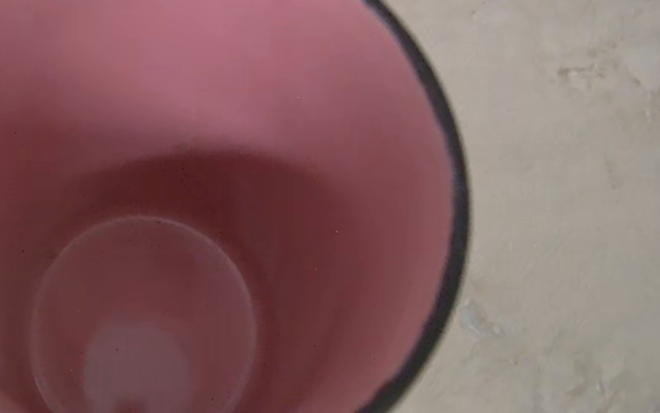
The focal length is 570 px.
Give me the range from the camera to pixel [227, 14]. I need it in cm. About 9.0 cm from the camera.
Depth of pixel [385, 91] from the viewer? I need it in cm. 8.6 cm, roughly.
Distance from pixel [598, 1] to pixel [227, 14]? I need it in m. About 0.229 m apart.
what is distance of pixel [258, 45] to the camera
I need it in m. Estimated at 0.094 m.
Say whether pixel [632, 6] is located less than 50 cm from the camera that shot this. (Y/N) Y.
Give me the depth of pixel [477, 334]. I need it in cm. Approximately 21.3 cm.
